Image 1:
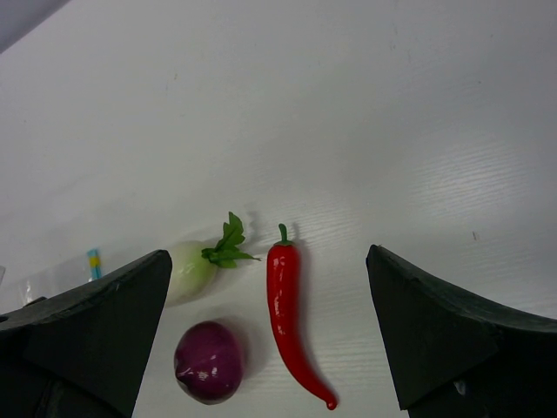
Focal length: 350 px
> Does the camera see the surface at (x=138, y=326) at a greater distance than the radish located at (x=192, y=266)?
no
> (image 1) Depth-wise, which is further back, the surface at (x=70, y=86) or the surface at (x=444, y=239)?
the surface at (x=70, y=86)
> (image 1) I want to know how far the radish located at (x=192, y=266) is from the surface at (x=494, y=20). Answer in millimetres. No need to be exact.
343 mm
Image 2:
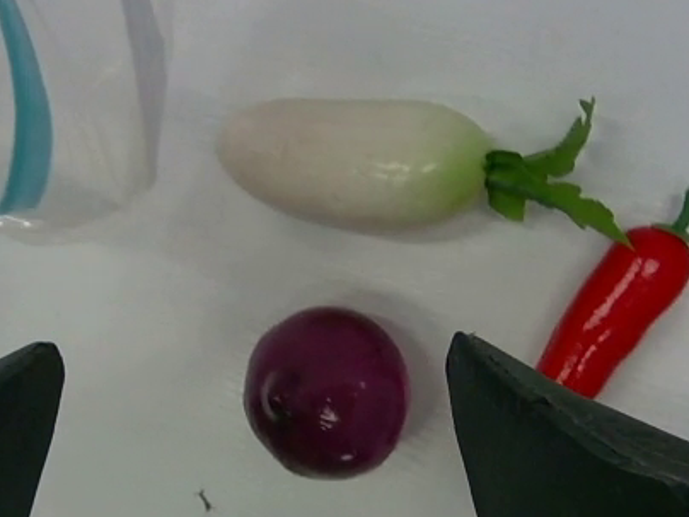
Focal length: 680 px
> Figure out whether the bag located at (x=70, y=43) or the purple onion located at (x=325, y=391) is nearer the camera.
the purple onion
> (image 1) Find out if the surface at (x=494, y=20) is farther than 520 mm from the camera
no
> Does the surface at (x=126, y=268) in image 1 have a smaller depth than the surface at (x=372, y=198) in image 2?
yes
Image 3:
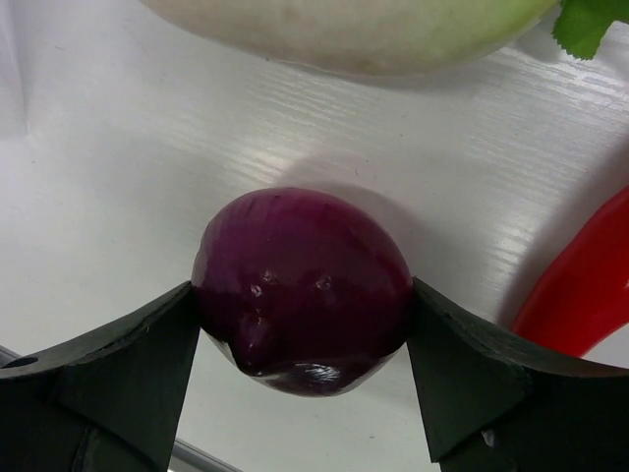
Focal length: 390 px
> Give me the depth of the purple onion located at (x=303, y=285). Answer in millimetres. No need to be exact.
109 mm
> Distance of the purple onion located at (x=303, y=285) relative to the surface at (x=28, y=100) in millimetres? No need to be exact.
171 mm
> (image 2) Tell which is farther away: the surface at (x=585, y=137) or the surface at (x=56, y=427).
the surface at (x=56, y=427)
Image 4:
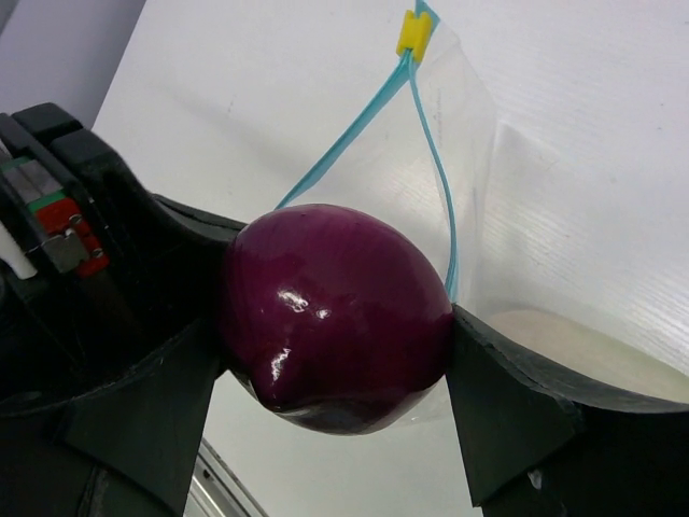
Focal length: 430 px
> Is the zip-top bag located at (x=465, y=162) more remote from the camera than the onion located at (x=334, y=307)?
yes
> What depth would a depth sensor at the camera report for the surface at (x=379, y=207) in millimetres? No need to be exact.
346 mm
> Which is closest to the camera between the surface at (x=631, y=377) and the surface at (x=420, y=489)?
the surface at (x=631, y=377)
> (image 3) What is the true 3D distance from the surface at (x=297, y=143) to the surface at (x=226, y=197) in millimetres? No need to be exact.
42 mm
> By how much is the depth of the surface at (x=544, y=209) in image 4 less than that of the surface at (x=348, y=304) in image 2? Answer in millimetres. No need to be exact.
49 mm
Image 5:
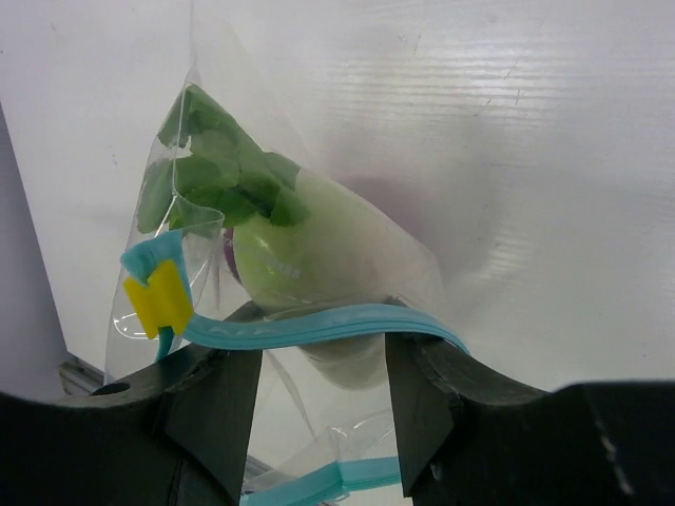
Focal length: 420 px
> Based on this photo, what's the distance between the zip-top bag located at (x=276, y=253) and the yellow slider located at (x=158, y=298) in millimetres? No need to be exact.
44 mm
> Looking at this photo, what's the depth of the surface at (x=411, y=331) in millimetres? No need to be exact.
111 mm
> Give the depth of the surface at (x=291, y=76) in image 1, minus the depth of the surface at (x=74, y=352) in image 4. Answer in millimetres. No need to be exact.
249 mm
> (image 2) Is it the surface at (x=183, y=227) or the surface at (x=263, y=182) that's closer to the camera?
the surface at (x=263, y=182)
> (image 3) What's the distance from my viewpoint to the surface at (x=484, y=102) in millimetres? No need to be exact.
128 mm
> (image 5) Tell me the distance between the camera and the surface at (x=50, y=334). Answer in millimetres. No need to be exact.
608 mm
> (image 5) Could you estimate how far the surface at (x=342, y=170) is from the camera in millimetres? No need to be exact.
263 mm
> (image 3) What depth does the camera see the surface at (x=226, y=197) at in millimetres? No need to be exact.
171 mm
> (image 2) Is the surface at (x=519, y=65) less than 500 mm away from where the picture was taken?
yes
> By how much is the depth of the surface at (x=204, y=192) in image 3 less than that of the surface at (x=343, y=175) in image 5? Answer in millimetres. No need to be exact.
91 mm
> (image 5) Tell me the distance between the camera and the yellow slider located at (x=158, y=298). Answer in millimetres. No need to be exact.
88 mm
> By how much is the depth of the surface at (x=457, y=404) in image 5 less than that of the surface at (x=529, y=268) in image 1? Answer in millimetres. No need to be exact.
204 mm
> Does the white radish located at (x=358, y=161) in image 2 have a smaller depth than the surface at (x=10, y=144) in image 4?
no
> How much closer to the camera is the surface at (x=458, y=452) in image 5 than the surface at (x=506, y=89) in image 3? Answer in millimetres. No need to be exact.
63 mm
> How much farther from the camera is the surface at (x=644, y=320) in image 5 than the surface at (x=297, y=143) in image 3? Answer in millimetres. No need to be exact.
50 mm
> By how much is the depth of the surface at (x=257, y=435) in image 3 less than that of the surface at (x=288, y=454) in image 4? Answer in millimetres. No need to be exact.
147 mm
